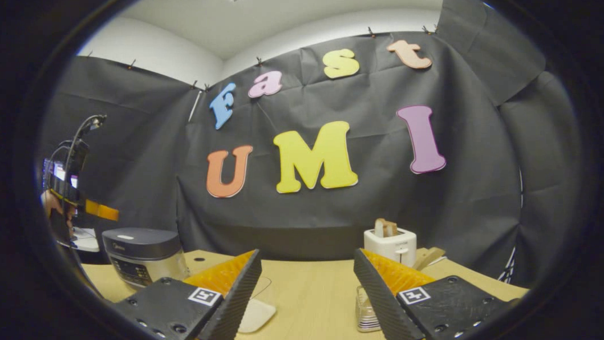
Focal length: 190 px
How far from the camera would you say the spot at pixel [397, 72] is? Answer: About 70.8 centimetres
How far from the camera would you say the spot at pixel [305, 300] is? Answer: About 37.9 centimetres
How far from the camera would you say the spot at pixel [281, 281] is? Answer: About 52.2 centimetres
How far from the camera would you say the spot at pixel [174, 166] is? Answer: About 106.0 centimetres
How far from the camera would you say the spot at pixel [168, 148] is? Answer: About 102.6 centimetres
